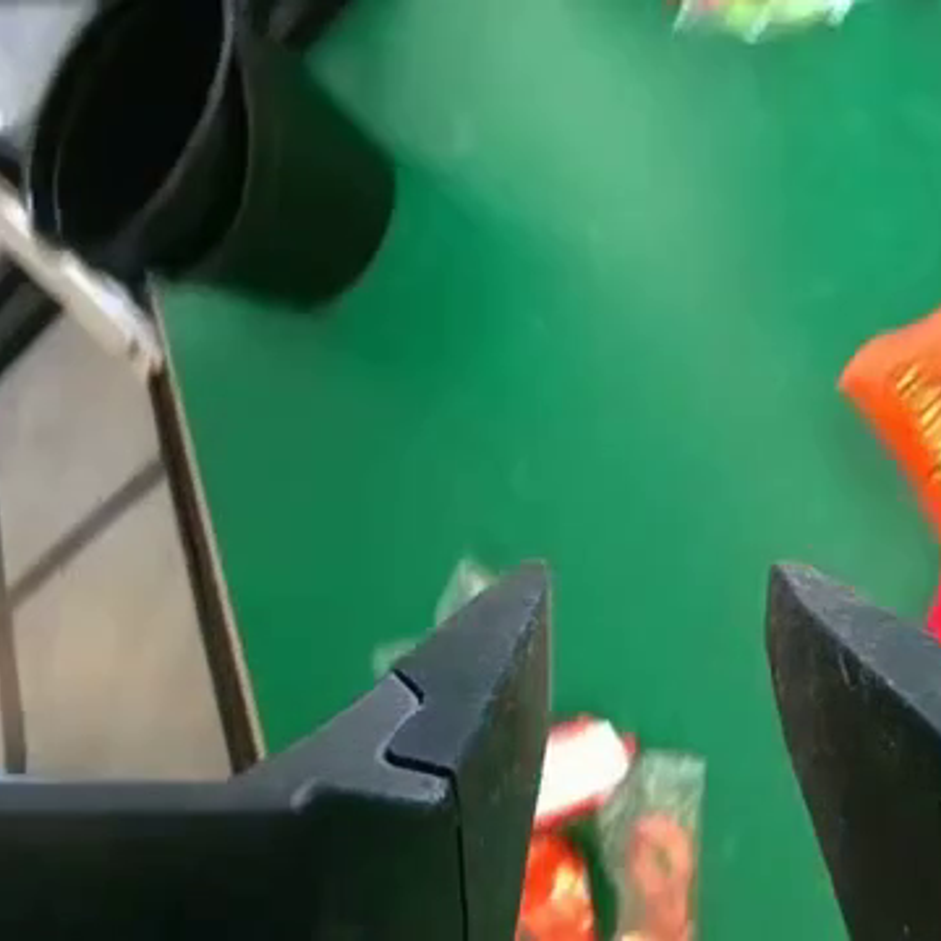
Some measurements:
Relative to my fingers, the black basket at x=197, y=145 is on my left.
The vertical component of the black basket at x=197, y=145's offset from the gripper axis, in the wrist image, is 56 millimetres up.
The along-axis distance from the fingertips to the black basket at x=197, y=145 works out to 264 millimetres.
